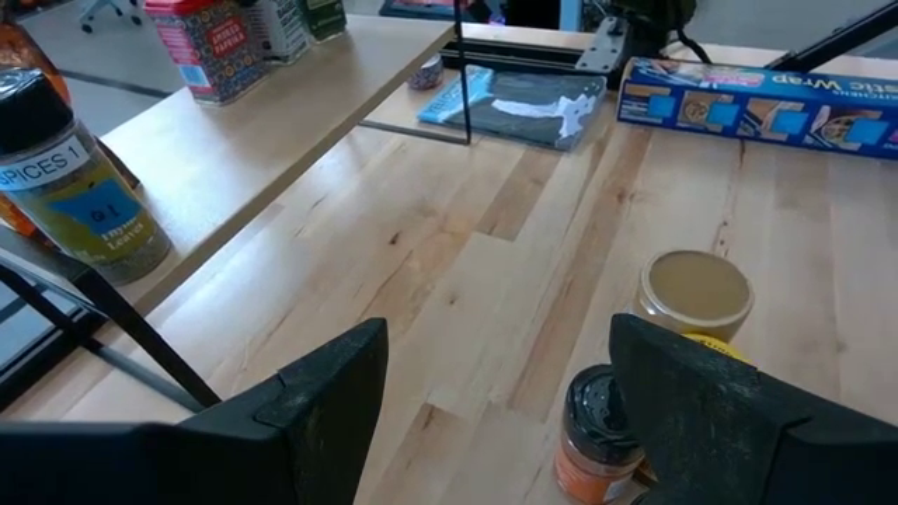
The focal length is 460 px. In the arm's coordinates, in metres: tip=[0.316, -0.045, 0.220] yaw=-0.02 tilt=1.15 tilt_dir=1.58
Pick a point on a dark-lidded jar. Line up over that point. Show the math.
Dark-lidded jar: at (63, 184)
Going straight down, the gripper lands: below the image
Error right in the image ≈ -0.189 m
Error up in the image ≈ 0.103 m
Image right, in the arm's axes = (cos(yaw), sin(yaw)) = (cos(-0.02), sin(-0.02)) = (1.000, -0.020)
Image up, in the arm's axes = (-sin(yaw), cos(yaw)) = (0.020, 1.000)
Move = error right × image right + error up × image up = -0.189 × (1.000, -0.020) + 0.103 × (0.020, 1.000) = (-0.187, 0.107) m
Target = tip + move = (0.316, -0.045) + (-0.187, 0.107) = (0.129, 0.062) m
Distance to move = √((-0.187)² + 0.107²) = 0.215 m
Lined up before moving (within 0.02 m)? 0.215 ≥ 0.02, so no
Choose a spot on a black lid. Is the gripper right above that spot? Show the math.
Black lid: at (35, 112)
Going straight down, the gripper lands: below the image
Error right in the image ≈ -0.187 m
Error up in the image ≈ 0.113 m
Image right, in the arm's axes = (cos(yaw), sin(yaw)) = (cos(-0.02), sin(-0.02)) = (1.000, -0.020)
Image up, in the arm's axes = (-sin(yaw), cos(yaw)) = (0.020, 1.000)
Move = error right × image right + error up × image up = -0.187 × (1.000, -0.020) + 0.113 × (0.020, 1.000) = (-0.185, 0.117) m
Target = tip + move = (0.316, -0.045) + (-0.185, 0.117) = (0.131, 0.072) m
Distance to move = √((-0.185)² + 0.117²) = 0.219 m
Lined up (within 0.02 m)? 0.219 ≥ 0.02, so no
